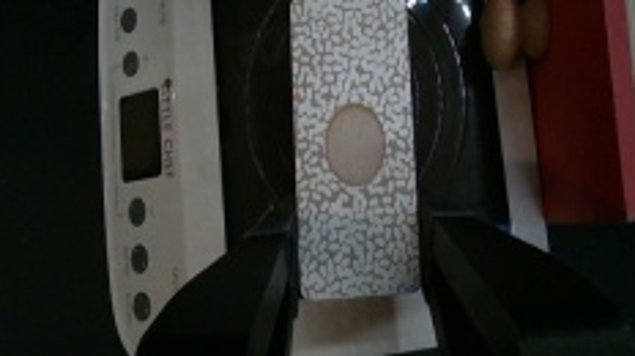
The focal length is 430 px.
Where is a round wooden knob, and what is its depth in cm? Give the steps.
Position in the image: (504, 28)
Endpoints: (480, 30), (548, 30)
Span in the image = 548 − 480 = 68 px
True span ≈ 2.4 cm
Distance from the camera = focal length × true span / span in the image = 430 × 2.4 / 68 = 15.2 cm
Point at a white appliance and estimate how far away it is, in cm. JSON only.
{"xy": [179, 116], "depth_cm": 18.1}
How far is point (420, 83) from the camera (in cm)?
17.9
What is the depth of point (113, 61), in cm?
18.7
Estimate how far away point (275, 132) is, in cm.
18.0
